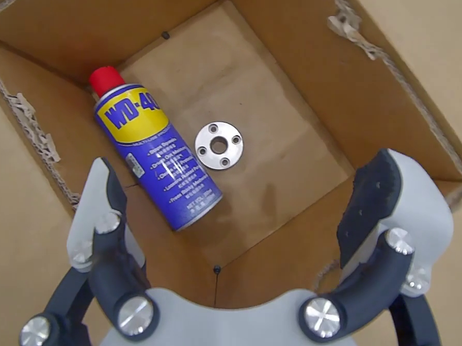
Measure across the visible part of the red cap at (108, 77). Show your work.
Actual size ≈ 3.1 cm
Endpoints: (92, 87), (117, 72)
Size in the image = √((117 - 92)² + (87 - 72)²) = 29 px
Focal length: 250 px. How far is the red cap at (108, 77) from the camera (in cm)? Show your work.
Depth = focal length · actual size / size in the image = 250 · 3.1 / 29 = 26.7 cm
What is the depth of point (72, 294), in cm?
7.5
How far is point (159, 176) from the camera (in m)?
0.245
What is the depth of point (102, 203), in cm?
8.9
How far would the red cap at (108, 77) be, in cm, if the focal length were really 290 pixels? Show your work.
Depth = focal length · actual size / size in the image = 290 · 3.1 / 29 = 31.0 cm
